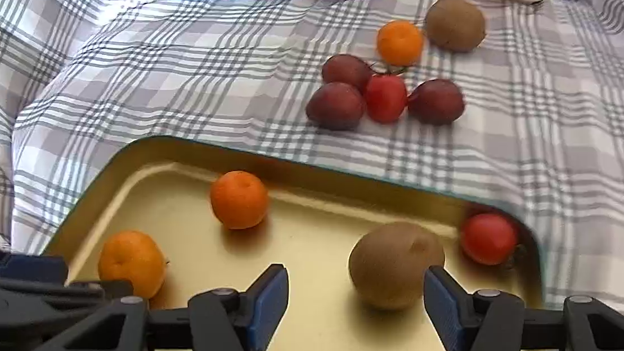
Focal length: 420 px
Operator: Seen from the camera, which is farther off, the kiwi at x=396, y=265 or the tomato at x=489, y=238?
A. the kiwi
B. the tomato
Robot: B
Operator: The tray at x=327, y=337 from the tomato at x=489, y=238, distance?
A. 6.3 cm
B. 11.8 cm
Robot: B
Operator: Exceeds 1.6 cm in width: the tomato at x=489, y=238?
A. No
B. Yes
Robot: B
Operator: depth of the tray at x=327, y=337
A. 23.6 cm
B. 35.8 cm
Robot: A
